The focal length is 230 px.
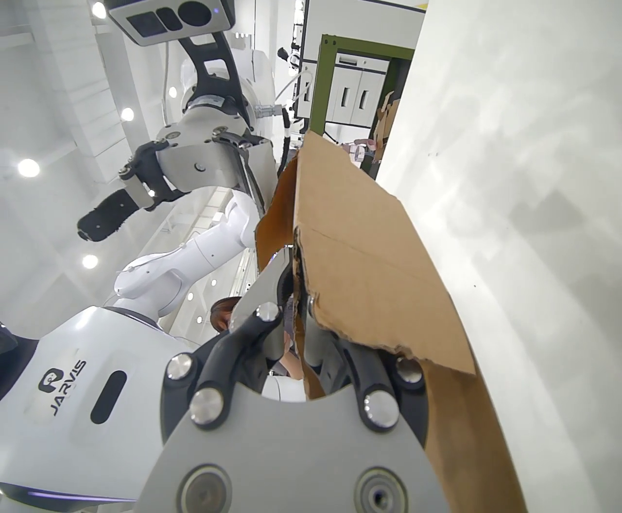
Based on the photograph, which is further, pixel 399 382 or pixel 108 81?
pixel 108 81

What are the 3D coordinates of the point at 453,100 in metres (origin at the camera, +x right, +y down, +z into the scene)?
(0.207, -0.198, 0.295)

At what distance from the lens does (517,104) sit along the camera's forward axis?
0.647 ft

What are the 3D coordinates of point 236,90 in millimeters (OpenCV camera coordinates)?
(-57, -141, 204)

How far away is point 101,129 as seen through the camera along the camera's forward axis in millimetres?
3797

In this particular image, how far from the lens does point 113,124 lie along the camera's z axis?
13.045 ft

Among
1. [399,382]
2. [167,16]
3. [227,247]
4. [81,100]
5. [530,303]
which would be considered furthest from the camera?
[81,100]

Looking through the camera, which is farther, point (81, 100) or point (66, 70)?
point (81, 100)

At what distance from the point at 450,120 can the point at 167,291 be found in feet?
1.989

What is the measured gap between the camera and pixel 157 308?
0.501 metres

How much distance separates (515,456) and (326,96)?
89.1 cm

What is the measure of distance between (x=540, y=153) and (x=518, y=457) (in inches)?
10.01

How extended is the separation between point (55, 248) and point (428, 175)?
16.334 feet

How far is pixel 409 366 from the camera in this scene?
71mm

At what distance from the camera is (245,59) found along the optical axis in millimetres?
240

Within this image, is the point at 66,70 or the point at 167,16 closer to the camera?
the point at 167,16

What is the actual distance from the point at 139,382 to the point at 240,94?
41.8cm

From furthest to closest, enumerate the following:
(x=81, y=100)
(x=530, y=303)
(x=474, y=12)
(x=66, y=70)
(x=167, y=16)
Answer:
(x=81, y=100) > (x=66, y=70) > (x=474, y=12) > (x=530, y=303) > (x=167, y=16)

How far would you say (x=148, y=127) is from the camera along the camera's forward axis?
174.54 inches

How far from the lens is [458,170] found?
0.924 feet

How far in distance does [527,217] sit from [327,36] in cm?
74.7

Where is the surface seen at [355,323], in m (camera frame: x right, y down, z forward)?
(0.018, 0.026, 0.078)

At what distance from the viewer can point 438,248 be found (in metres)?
0.314
